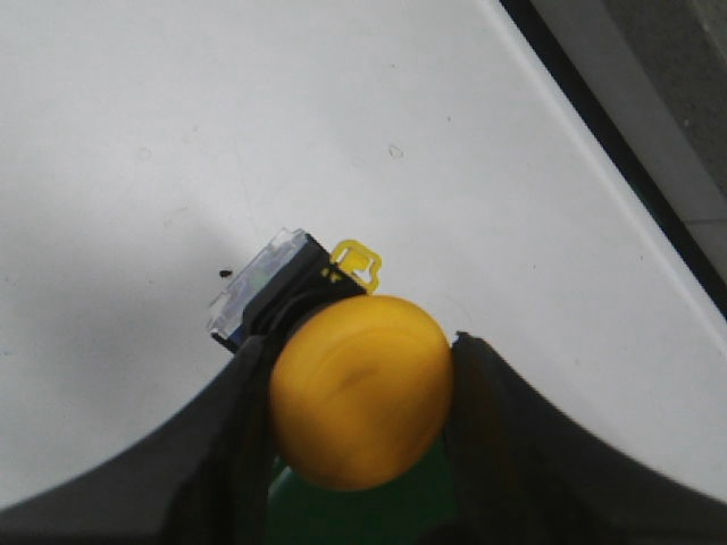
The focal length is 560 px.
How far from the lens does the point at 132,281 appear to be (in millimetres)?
246

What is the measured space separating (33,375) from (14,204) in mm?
70

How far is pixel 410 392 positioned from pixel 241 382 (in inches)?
1.35

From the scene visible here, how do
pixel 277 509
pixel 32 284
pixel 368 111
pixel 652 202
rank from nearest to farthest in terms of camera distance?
pixel 277 509 → pixel 32 284 → pixel 368 111 → pixel 652 202

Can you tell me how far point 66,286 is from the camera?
0.771ft

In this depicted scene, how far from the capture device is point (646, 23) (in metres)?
0.281

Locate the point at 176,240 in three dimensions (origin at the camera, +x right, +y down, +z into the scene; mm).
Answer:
(-85, -3, 254)

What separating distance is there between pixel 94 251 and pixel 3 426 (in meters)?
0.078

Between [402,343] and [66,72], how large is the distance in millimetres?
204

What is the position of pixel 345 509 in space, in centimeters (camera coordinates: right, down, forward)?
(-0.7, 10.0, 21.4)

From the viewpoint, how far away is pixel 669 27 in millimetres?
274

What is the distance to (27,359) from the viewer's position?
229 millimetres

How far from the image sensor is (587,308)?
358 millimetres

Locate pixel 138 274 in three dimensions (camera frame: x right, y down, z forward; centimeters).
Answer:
(-10.0, 1.2, 24.7)

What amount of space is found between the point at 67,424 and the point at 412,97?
229 millimetres

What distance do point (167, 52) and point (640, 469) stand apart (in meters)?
0.249

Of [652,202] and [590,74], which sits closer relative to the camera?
[590,74]

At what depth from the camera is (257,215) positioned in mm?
270

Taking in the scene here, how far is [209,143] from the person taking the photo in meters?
0.261

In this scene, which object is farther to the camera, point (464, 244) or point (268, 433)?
point (464, 244)

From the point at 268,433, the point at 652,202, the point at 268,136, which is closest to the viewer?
the point at 268,433

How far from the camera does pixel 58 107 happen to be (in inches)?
9.24

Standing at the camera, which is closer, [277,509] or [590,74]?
[277,509]
